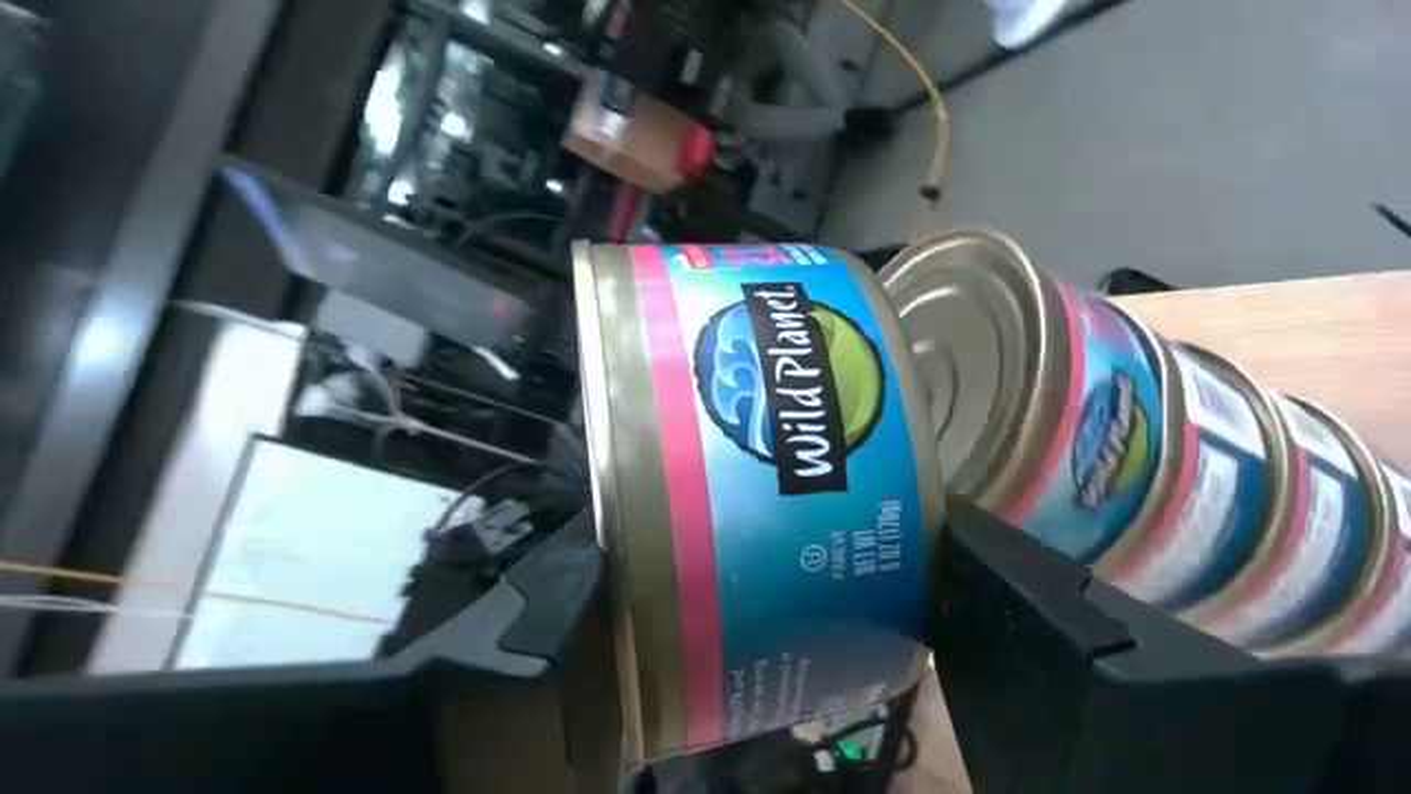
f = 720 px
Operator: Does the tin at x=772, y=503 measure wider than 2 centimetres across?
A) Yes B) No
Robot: A) Yes
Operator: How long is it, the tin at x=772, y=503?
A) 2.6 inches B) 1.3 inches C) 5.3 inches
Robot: A) 2.6 inches
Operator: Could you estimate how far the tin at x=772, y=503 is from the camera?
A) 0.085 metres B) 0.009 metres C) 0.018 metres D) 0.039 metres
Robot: A) 0.085 metres
